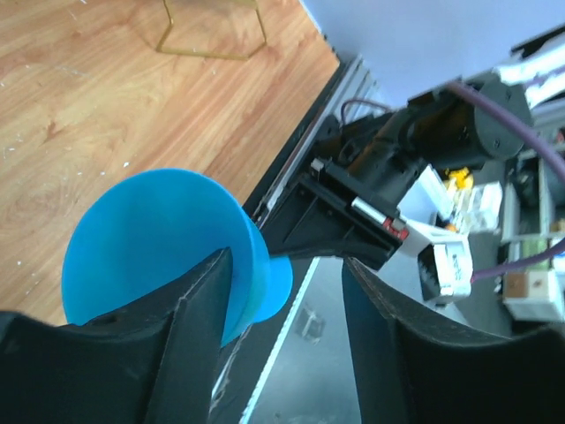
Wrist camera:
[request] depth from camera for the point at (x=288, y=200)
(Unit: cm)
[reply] 29.6 cm.
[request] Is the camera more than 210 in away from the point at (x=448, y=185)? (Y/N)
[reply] N.
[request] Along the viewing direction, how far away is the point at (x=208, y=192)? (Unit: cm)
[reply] 15.2 cm.
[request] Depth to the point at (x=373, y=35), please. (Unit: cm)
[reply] 70.9 cm.
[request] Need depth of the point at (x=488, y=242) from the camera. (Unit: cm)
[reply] 372.8 cm.
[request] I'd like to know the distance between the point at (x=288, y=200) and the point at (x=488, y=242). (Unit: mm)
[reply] 4082 mm.
